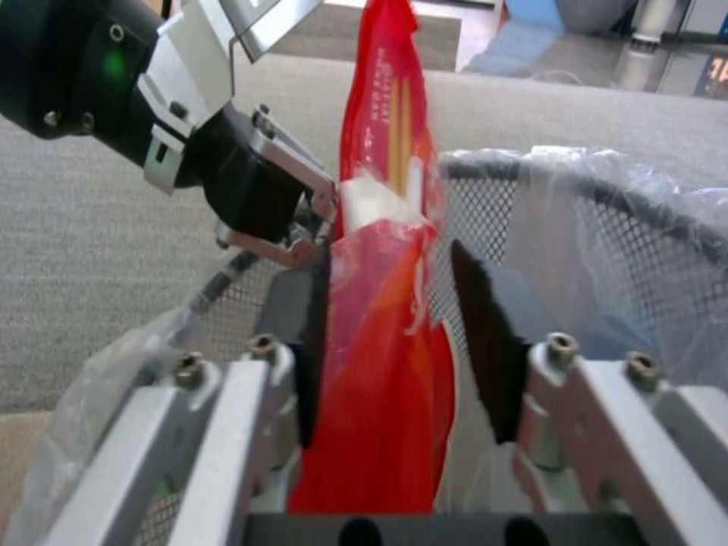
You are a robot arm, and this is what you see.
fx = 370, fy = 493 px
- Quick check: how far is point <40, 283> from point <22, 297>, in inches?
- Approximately 1.4 inches
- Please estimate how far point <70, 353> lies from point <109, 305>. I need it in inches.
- Approximately 3.9 inches
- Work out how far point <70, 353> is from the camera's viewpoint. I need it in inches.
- Approximately 25.9 inches
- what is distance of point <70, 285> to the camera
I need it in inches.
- Approximately 29.9 inches
